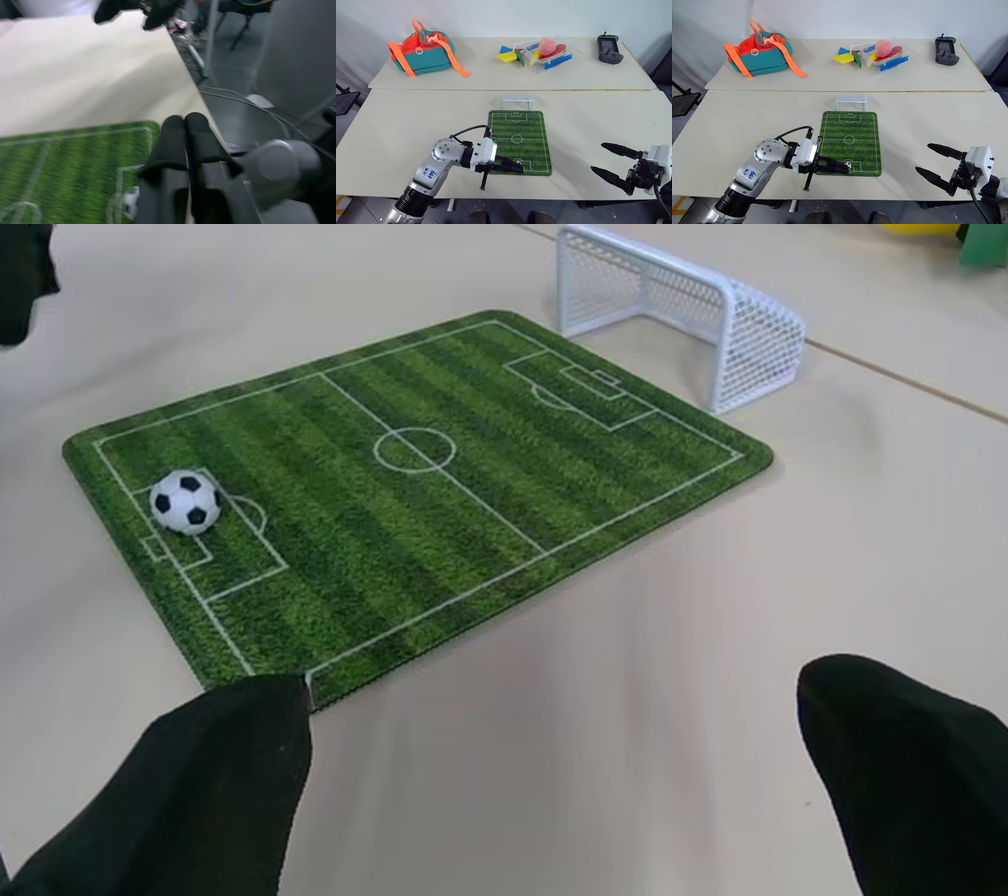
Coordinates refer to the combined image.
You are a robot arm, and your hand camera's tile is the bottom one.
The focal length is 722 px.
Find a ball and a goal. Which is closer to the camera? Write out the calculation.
Ball: pixel (186, 497), depth ≈ 25.0 cm
Goal: pixel (686, 304), depth ≈ 38.5 cm
Compare the depths: 25.0 < 38.5
Answer: ball
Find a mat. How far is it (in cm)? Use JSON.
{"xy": [412, 483], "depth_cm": 27.9}
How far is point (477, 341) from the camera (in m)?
0.367
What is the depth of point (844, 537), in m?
0.258
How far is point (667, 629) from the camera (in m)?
0.225
